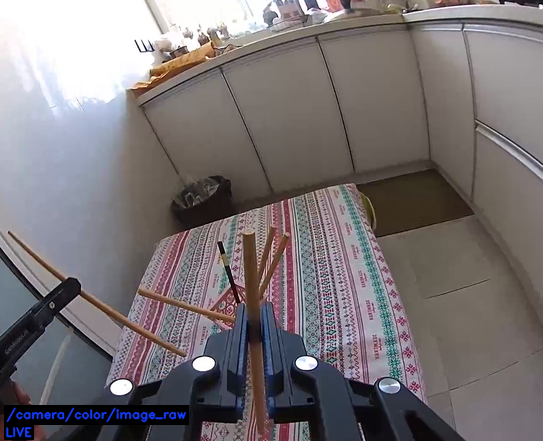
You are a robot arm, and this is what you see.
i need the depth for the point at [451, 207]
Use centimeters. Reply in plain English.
The distance from the camera to the point at [451, 207] is 91.5 centimeters.
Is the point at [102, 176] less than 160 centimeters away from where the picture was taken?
Yes.
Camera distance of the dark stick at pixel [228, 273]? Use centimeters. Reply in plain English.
The depth at the dark stick at pixel [228, 273] is 41.0 centimeters.
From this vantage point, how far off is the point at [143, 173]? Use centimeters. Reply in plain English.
The point at [143, 173] appears at a camera distance of 95.3 centimeters.
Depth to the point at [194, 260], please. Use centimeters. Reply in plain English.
Judging by eye, the point at [194, 260] is 65.5 centimeters from the camera.
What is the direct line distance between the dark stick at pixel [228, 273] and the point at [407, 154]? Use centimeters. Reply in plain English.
Taking depth into account, the dark stick at pixel [228, 273] and the point at [407, 154] are 106.8 centimeters apart.
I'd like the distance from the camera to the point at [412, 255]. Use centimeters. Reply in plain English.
From where the picture was taken, the point at [412, 255] is about 82.0 centimeters away.
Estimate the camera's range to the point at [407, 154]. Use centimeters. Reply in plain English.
Seen from the camera, the point at [407, 154] lies at a depth of 110.4 centimeters.
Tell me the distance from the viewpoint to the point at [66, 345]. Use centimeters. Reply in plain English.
The point at [66, 345] sits 37.1 centimeters from the camera.
